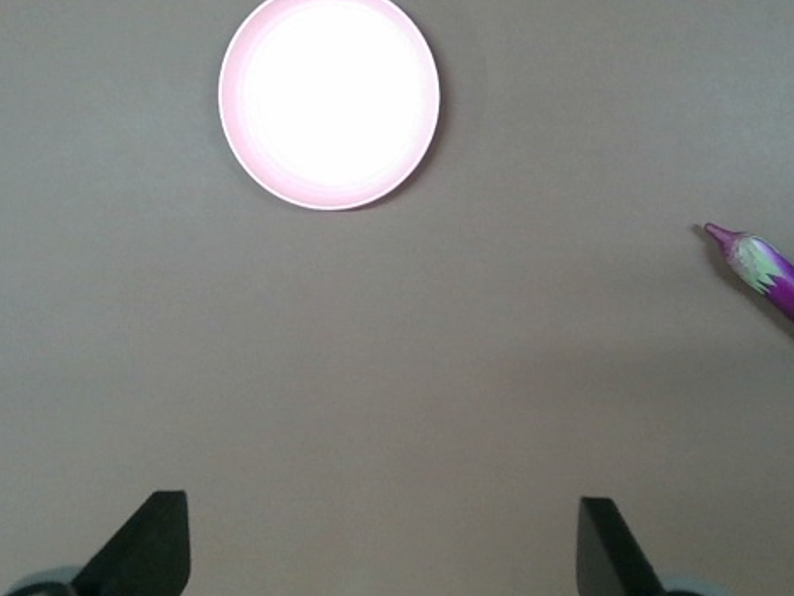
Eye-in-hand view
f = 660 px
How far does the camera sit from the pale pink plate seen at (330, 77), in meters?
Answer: 0.605 m.
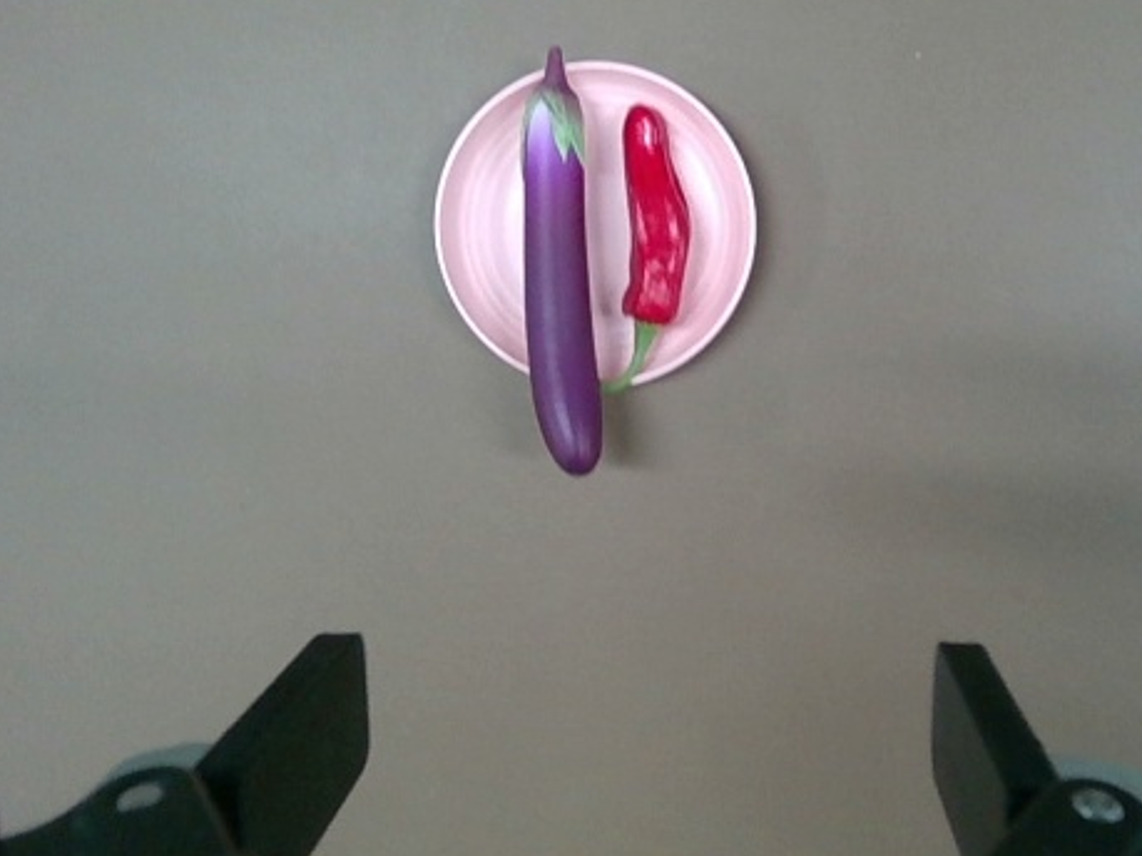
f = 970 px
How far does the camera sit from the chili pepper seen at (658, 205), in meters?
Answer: 0.578 m.
